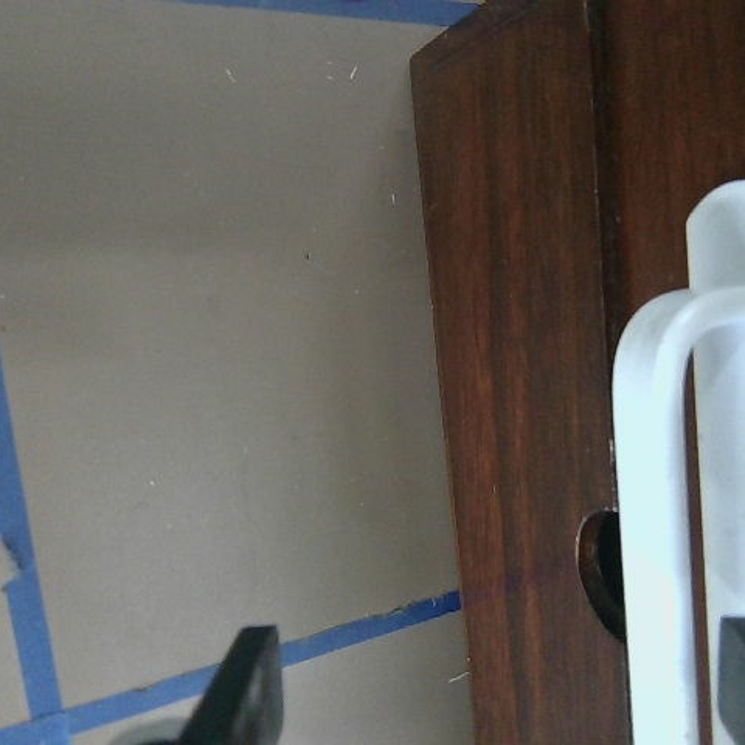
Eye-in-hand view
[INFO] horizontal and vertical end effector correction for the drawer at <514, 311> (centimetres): right by 1.2, up by 7.2
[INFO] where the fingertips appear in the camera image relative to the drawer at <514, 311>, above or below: below
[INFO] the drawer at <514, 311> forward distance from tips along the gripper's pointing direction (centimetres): 8.1
